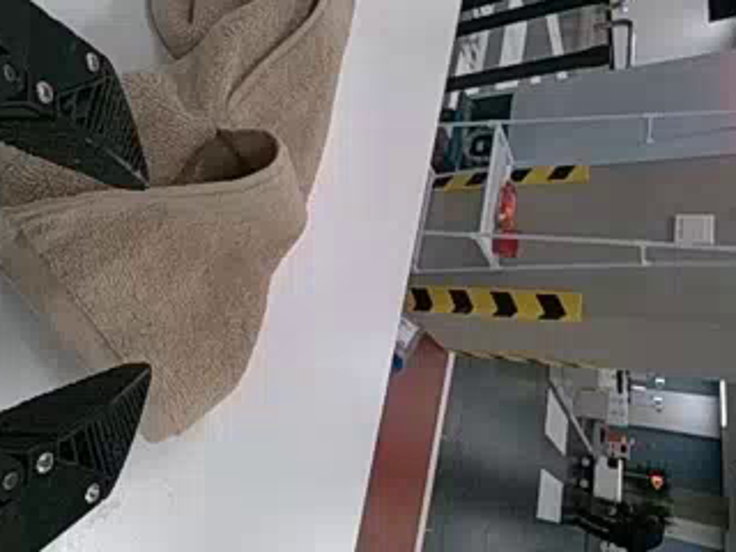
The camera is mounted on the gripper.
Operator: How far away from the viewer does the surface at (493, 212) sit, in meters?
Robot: 2.067 m from the camera.
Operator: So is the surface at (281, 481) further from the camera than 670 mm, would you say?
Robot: No
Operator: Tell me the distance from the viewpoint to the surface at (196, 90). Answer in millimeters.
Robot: Estimated at 239 mm.
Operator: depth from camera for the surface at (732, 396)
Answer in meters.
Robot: Roughly 10.017 m from the viewpoint.
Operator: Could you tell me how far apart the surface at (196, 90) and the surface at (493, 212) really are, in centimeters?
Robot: It's about 192.8 cm.
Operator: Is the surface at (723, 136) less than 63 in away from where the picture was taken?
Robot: No
